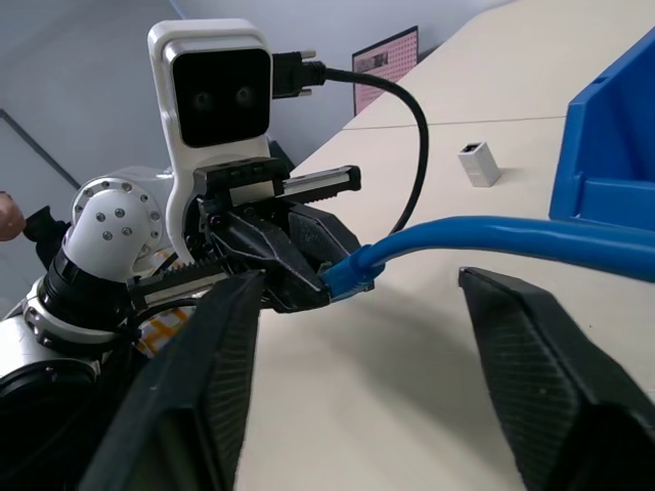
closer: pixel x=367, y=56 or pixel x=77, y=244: pixel x=77, y=244
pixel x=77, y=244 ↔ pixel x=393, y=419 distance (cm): 21.1
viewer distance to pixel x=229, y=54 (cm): 15.2
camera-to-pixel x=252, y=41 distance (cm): 15.5
